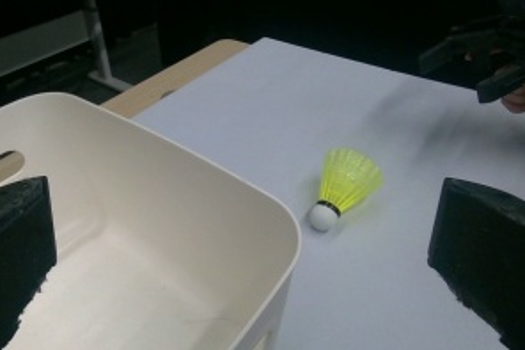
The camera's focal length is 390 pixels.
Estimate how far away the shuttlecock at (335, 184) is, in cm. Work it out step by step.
Actual size ~ 4.6 cm
Opposite edges: (323, 169), (352, 205)
Apparent size = sqrt((352 - 323)**2 + (205 - 169)**2) = 46 px
Depth = focal length * actual size / apparent size = 390 * 4.6 / 46 = 39.0 cm
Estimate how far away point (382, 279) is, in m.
0.348
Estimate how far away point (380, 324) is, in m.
0.316
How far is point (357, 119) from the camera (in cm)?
54.1
